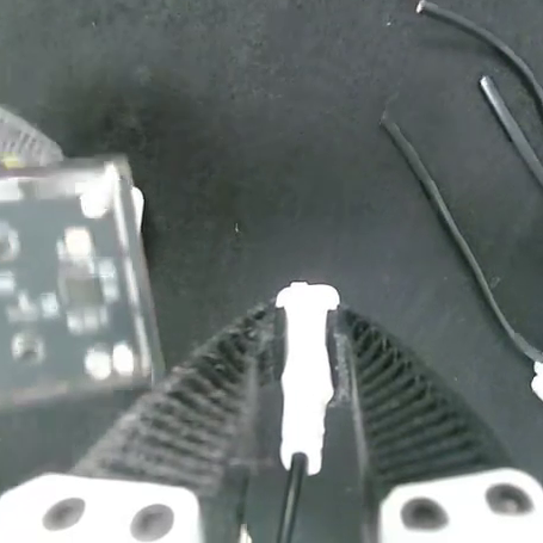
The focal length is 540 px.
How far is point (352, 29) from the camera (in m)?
0.209
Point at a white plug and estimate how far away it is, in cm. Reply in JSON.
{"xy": [303, 377], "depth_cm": 12.1}
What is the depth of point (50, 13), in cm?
19.6
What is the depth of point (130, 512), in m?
0.072
